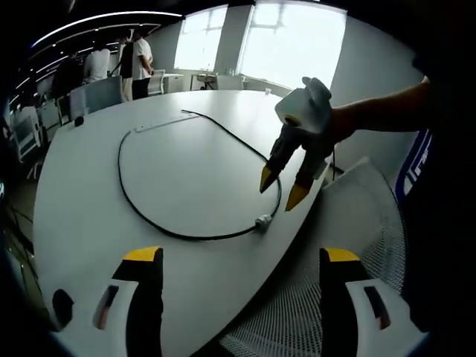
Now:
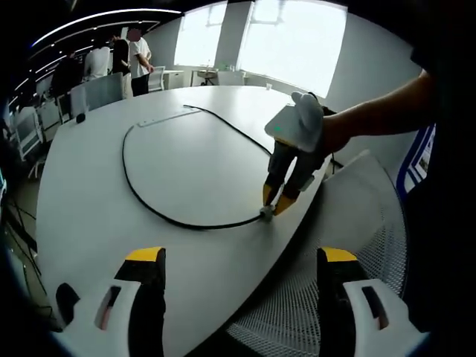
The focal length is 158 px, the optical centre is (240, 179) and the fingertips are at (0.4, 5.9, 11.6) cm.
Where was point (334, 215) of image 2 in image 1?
[332, 224]
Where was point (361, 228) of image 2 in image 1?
[361, 233]
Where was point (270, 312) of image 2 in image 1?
[263, 324]
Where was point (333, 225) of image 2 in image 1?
[331, 235]
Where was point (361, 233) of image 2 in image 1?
[361, 238]
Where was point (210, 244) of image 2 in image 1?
[205, 255]
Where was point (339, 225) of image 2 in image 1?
[337, 235]
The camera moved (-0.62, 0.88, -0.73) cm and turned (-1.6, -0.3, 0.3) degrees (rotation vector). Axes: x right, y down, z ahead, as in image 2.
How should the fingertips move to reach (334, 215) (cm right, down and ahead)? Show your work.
Match in image 1: (332, 224)
Lens distortion: too large to triangulate
Estimated depth: about 27.8 cm
Right of the camera: about 19.4 cm
Down from the camera: about 7.3 cm
From the fingertips = (right, down, depth) - fingertips = (19.4, 7.3, 27.8) - (0.4, 5.9, 11.6) = (19.0, 1.4, 16.2) cm
If I closed now, would that point be between the fingertips? no
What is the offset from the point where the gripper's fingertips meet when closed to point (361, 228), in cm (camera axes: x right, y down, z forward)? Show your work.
Match in image 1: (361, 233)
Lens distortion: too large to triangulate
Estimated depth: about 19.2 cm
Right of the camera: about 19.9 cm
Down from the camera: about 8.0 cm
From the fingertips = (right, down, depth) - fingertips = (19.9, 8.0, 19.2) - (0.4, 5.9, 11.6) = (19.5, 2.1, 7.6) cm
If I closed now, would that point be between the fingertips? no
